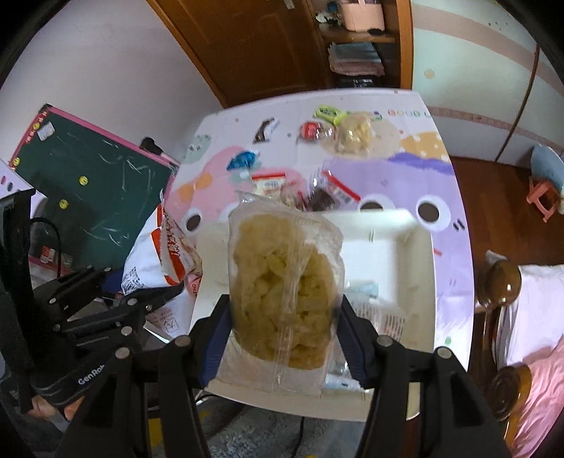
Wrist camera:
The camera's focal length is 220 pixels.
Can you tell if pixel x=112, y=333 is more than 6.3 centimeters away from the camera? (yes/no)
Yes.
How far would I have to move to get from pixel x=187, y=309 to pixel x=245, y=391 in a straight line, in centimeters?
It's about 15.6 centimeters.
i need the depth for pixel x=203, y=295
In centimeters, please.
That's 31.2 centimeters.
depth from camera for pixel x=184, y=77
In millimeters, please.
1046 millimeters.
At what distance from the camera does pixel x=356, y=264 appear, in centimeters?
31.0 centimeters from the camera.
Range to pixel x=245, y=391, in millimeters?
Estimated at 239 millimeters.
